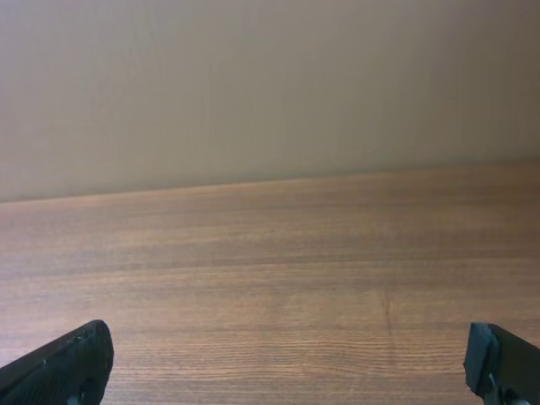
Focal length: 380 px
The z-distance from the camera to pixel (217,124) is 62.1 cm.
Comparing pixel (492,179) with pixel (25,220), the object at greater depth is pixel (25,220).
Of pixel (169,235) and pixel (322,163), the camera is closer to pixel (169,235).
